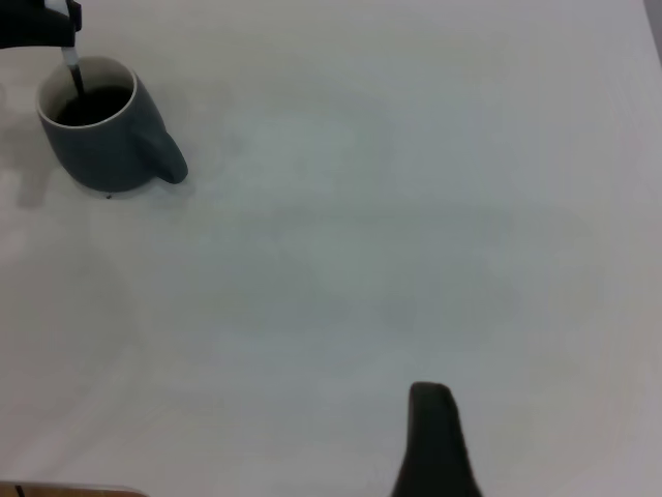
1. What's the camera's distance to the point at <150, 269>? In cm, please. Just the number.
53.1
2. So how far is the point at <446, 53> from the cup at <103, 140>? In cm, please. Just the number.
35.2
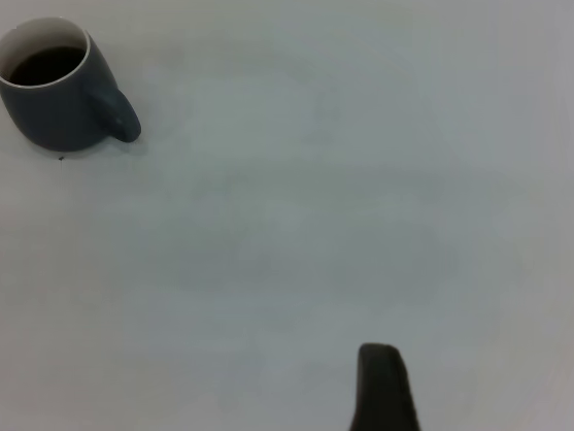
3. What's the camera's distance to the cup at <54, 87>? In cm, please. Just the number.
49.6
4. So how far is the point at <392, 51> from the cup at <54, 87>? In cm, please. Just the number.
32.4
